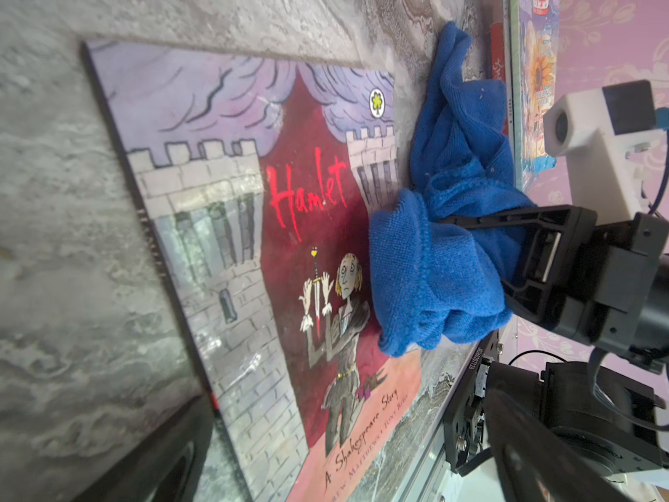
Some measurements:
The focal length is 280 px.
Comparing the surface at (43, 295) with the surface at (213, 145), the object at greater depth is the surface at (213, 145).
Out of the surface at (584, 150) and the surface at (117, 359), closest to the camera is the surface at (117, 359).
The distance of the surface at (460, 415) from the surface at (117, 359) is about 314 millimeters.
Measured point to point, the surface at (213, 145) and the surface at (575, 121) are 206 millimeters apart.
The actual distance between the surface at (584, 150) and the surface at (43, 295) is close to 265 millimeters.
